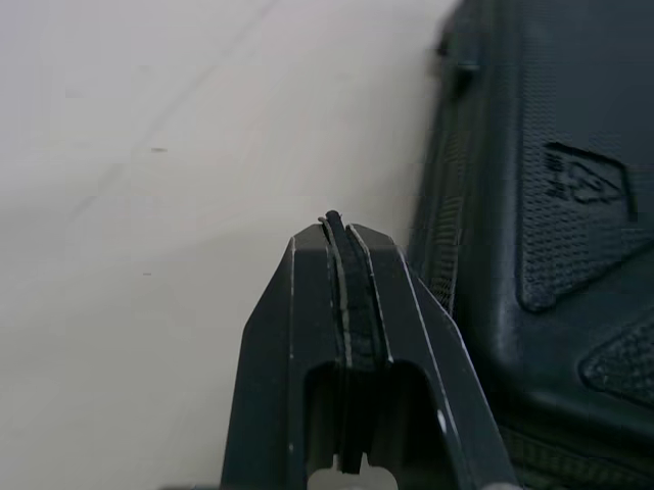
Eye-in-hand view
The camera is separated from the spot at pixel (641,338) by 7.6cm.
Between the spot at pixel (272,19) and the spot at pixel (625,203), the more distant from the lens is the spot at pixel (272,19).
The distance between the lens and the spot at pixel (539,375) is 7.0cm.
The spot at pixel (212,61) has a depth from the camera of 19.7cm.
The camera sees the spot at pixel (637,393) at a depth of 6.9cm.
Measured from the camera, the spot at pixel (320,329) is 5.9cm away.
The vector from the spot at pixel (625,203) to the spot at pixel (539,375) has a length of 6.0cm.
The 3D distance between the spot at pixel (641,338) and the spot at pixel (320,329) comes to 6.4cm.
